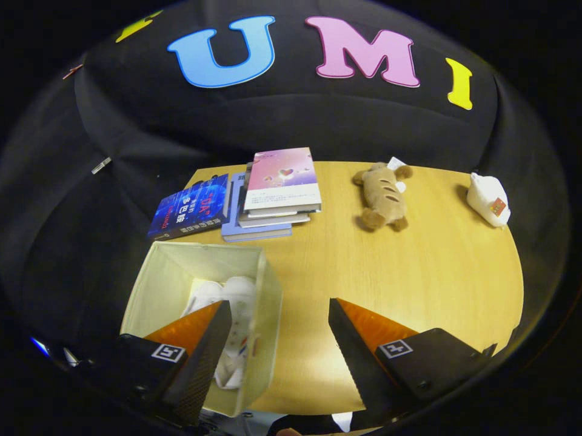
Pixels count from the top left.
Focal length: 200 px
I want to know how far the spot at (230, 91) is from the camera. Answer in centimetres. Approximately 47.4 centimetres.
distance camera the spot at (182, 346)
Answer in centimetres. The camera is 7.0 centimetres from the spot at (182, 346).
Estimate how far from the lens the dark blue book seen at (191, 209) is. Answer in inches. 18.5 inches or so.
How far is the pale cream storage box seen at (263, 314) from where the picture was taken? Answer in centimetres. 21.4 centimetres from the camera.
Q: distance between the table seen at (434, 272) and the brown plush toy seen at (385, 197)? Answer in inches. Roughly 9.1 inches.
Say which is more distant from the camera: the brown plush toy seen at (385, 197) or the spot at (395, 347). The brown plush toy seen at (385, 197), it's more distant.
